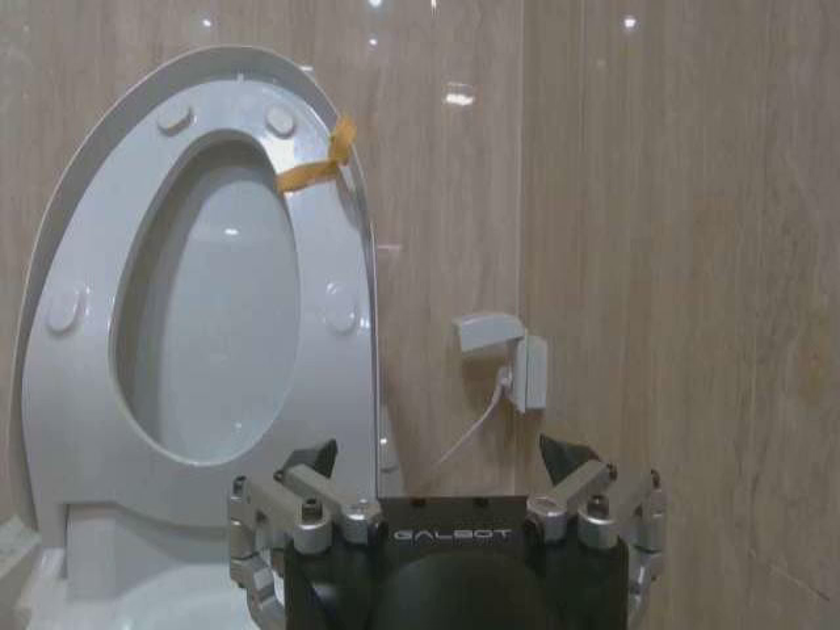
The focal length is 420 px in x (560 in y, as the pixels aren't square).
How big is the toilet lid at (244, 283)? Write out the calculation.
Real size ≈ 36.3 cm
Edges: (25, 307), (372, 270)
Apparent size = sqrt((372 - 25)^2 + (307 - 270)^2) = 349 px
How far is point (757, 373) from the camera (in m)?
0.337
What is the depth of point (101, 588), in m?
0.403
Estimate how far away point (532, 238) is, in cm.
83.5
